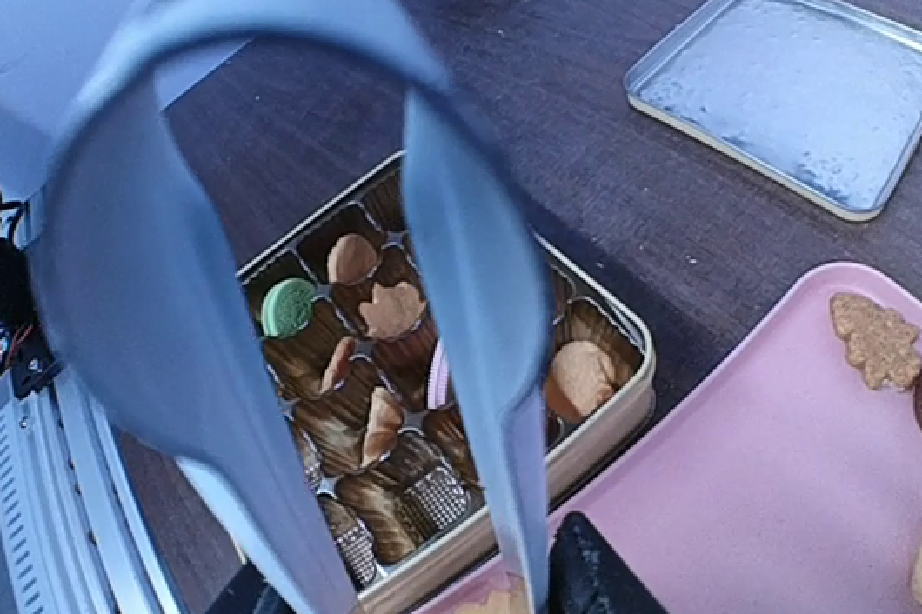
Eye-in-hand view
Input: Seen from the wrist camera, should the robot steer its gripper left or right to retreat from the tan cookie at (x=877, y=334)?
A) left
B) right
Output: A
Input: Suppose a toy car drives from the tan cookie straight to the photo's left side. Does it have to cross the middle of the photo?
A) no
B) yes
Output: B
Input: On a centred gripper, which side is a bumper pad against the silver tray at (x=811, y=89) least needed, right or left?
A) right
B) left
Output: B
